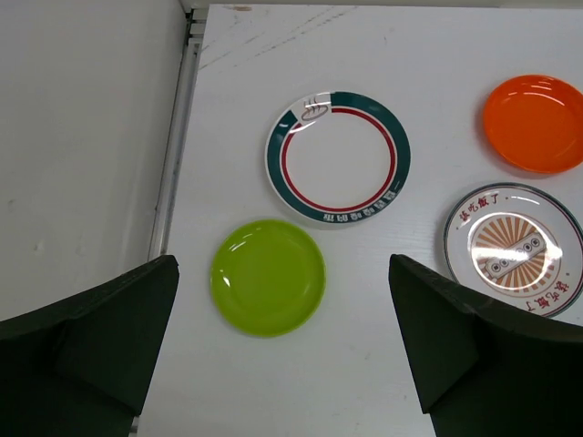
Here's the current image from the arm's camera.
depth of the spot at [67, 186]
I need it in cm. About 36.5cm.
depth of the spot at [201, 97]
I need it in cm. About 55.0cm.
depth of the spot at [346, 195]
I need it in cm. About 49.1cm.
